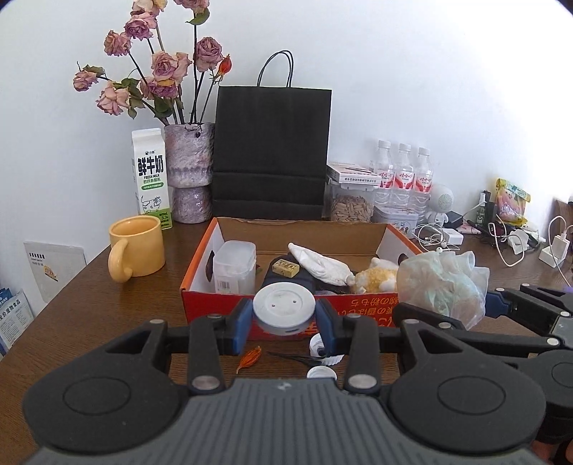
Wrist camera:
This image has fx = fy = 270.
1. How far is the red cardboard box seen at x=222, y=307 from me, looking through this camera? Roughly is fine.
27 cm.
2. depth check: point x=173, y=277 vs the bag seen at x=444, y=286, which is farther
Point x=173, y=277.
3. Checking: how far is the white round disc seen at x=284, y=310 from my camera right now? Roughly is fine.
13 cm.
4. For this image, determine the depth of point x=316, y=91. Roughly is fine.
50 cm.
